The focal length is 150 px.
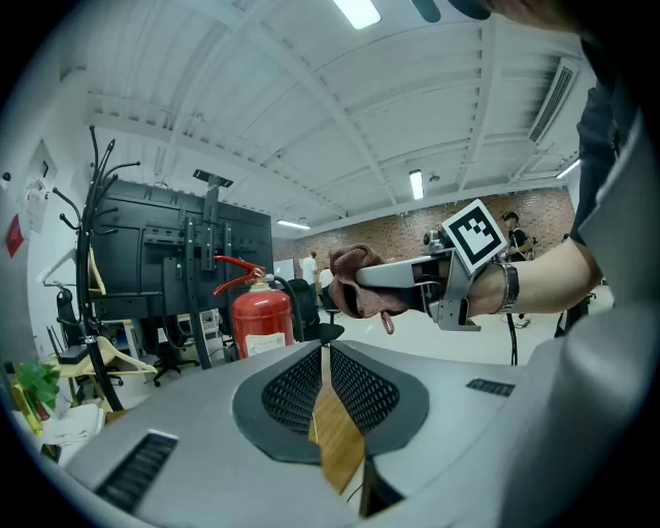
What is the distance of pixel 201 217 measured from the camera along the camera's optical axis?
30.57 inches

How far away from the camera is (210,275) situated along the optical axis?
76.9 cm

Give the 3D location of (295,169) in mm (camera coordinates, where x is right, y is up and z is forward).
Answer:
(-518, 1540, 2469)

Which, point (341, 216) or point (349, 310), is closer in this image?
point (349, 310)

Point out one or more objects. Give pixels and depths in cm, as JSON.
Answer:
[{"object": "red fire extinguisher", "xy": [264, 319], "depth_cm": 26.3}, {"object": "cloth", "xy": [357, 281], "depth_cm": 20.6}]

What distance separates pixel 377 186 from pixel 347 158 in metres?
1.21

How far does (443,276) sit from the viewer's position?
0.16m

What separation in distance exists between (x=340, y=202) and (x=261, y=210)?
2.09 meters

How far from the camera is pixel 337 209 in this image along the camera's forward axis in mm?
4183

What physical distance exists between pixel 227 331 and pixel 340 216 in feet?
12.58

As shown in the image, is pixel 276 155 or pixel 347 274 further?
pixel 276 155

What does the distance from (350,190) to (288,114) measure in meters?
2.19

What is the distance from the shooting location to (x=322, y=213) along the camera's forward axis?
14.771ft

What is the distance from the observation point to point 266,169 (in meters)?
2.30

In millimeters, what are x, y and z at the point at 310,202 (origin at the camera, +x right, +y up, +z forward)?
(-361, 1394, 3768)

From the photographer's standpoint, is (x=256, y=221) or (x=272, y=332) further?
(x=256, y=221)

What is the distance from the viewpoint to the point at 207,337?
2354 mm

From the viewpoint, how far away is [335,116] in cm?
132.1
